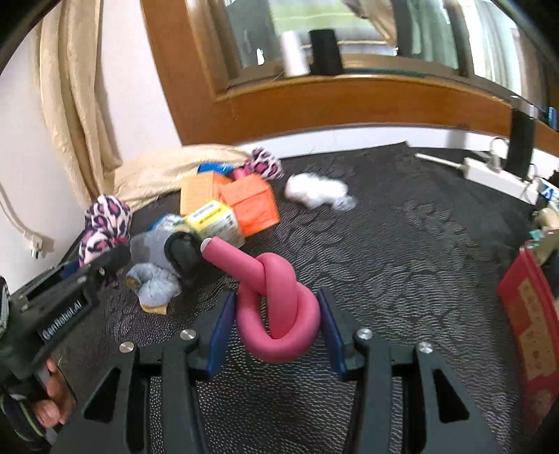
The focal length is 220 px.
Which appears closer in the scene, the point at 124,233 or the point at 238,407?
the point at 238,407

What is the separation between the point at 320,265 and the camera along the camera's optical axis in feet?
0.671

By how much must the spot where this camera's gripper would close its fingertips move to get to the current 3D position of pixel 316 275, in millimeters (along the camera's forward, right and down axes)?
(67, 38, -1)

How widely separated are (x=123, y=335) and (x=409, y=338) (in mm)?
282

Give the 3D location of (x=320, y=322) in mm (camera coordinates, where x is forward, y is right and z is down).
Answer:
(100, 23, 42)

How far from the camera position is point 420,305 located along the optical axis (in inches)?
5.68

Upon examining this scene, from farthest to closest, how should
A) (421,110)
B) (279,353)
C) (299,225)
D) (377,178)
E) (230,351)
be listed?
1. (421,110)
2. (377,178)
3. (299,225)
4. (230,351)
5. (279,353)

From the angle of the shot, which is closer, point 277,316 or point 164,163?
point 277,316

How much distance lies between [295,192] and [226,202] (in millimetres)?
86

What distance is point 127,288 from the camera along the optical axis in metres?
0.237

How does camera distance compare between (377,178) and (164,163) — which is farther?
(164,163)

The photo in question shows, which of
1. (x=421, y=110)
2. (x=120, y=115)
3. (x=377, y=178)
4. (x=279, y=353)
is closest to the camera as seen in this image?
(x=279, y=353)

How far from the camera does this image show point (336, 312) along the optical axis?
0.090 m

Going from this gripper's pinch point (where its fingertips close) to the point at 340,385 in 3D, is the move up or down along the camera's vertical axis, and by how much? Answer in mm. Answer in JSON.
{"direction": "down", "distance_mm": 65}

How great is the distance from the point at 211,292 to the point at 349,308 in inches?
5.27

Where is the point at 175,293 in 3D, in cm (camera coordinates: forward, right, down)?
(19.6, -10.0, 5.6)

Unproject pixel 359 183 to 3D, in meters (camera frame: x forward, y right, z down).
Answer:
(0.298, 0.128, -0.082)

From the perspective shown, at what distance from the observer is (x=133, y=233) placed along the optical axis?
0.345 metres

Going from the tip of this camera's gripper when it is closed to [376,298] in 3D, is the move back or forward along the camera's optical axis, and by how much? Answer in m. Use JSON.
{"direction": "forward", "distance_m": 0.033}

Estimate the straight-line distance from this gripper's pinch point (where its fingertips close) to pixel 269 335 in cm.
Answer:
3.1

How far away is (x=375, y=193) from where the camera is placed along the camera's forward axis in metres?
0.272

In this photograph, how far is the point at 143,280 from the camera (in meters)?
0.181

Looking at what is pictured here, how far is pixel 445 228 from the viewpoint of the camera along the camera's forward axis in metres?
0.196

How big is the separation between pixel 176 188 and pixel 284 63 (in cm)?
34.9

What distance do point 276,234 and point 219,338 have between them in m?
0.183

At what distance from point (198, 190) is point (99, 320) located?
0.230 meters

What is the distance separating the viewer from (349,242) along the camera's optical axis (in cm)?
21.9
